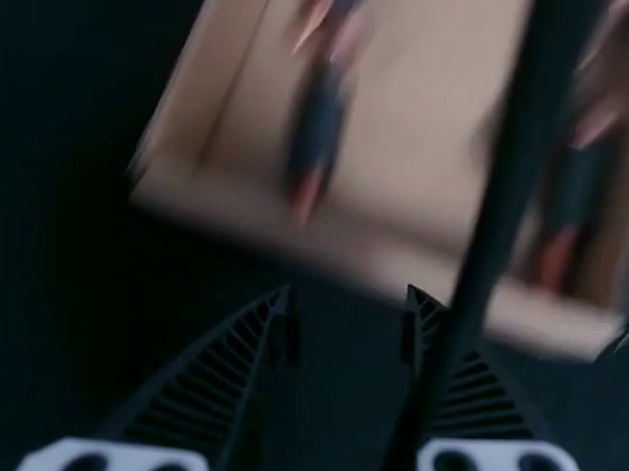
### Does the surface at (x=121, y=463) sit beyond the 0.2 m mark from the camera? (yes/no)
No

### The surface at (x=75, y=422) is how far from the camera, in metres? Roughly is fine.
0.20

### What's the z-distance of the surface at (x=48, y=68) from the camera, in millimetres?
225

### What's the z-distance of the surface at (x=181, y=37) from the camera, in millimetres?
226

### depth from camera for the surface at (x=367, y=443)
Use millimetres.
194

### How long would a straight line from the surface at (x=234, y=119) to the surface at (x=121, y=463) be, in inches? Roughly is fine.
7

